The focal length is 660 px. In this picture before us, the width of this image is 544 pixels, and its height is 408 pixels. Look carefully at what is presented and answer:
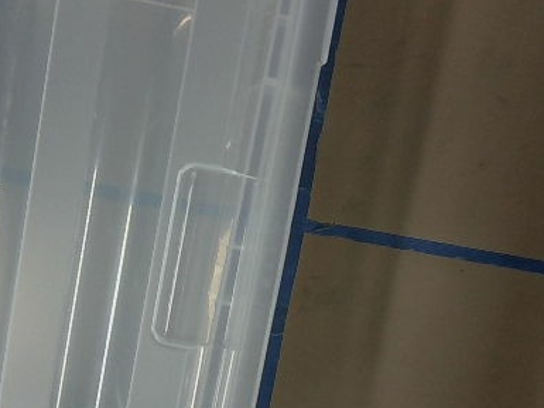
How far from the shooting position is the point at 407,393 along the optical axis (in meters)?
0.503

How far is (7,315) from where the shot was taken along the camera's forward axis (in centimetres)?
41.8

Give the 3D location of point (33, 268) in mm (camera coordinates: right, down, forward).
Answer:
(-156, 42, 417)

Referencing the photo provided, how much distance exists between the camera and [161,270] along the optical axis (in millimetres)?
423

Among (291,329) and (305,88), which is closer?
(305,88)

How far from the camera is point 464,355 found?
0.504m

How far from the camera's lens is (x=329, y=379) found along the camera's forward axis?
49.7 cm

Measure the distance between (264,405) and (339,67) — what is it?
0.258 metres

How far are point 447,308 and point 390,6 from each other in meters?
0.224

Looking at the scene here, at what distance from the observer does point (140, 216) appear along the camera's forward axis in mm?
422

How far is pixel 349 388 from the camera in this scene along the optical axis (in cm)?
49.9

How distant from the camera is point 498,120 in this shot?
494 mm

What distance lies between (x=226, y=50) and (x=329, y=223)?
5.92 inches

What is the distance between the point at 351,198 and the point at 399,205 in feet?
0.118

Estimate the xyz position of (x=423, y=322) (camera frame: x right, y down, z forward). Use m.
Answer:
(0.113, 0.090, 0.500)

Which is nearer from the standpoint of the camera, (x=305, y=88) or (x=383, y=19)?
(x=305, y=88)

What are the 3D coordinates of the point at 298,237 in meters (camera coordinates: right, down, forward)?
(0.020, 0.025, 0.488)

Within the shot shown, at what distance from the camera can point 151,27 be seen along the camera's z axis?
412mm

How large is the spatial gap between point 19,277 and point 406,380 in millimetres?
293

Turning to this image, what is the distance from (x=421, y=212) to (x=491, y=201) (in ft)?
0.168
